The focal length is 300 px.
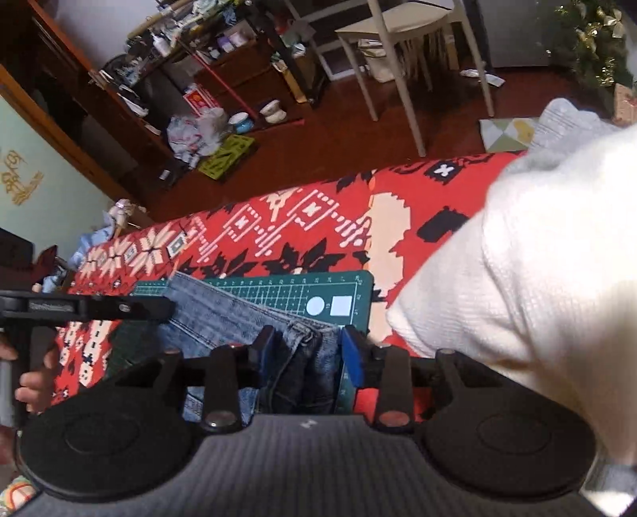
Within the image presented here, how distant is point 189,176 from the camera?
1.722m

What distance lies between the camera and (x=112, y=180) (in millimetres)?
1550

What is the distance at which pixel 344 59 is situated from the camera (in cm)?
141.3

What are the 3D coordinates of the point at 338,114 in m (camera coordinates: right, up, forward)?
(0.147, 0.704, 1.294)

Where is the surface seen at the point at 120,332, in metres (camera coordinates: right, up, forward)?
(-0.219, -0.084, 0.290)

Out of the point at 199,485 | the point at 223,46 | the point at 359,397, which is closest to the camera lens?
the point at 199,485

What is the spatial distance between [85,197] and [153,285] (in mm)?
1680

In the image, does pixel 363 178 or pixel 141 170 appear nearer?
pixel 363 178

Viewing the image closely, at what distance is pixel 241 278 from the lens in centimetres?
24.2

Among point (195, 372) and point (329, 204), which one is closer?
point (195, 372)

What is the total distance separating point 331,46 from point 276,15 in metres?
0.362

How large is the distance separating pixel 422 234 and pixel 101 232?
1736mm

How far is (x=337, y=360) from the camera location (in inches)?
6.15

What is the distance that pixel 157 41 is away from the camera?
1.274 metres

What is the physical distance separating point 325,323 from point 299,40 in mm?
1637

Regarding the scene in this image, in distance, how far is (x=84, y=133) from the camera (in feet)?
6.867

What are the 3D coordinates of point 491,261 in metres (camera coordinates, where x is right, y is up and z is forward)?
(0.050, 0.000, 0.069)

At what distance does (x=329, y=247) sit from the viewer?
0.219m

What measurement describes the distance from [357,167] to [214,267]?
0.887 meters

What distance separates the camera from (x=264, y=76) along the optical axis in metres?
1.399

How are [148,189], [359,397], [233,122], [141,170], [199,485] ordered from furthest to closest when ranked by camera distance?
[141,170]
[148,189]
[233,122]
[359,397]
[199,485]

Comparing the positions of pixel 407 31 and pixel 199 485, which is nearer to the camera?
pixel 199 485

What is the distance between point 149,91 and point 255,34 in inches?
44.89
